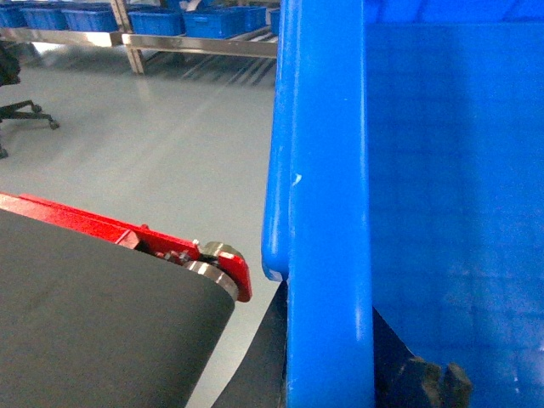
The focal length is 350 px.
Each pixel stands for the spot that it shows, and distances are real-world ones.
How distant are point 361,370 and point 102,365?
1.097ft

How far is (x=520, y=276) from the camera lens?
218 millimetres

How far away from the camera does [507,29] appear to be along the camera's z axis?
26.5cm

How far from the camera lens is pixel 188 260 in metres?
0.43

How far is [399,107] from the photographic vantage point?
0.805 feet

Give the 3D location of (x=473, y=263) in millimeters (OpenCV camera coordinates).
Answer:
(126, 35, 221)

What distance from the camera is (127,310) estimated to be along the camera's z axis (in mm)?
359

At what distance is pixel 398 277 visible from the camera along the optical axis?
0.22 metres

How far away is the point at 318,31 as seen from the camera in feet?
0.25

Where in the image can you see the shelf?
[188, 41]

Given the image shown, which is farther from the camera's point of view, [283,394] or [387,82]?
[387,82]

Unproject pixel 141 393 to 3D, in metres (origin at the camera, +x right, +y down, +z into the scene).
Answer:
(-0.125, 0.165, 0.305)

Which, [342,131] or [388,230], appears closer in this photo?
[342,131]

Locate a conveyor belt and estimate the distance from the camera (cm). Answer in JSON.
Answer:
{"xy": [94, 323], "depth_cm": 34.9}

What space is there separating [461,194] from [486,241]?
0.04 meters

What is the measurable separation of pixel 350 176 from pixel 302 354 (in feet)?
0.12

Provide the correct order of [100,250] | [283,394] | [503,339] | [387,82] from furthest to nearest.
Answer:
[100,250] > [387,82] > [503,339] > [283,394]

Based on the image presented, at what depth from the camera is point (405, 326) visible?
0.694 ft

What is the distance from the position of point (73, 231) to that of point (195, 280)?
0.19 metres
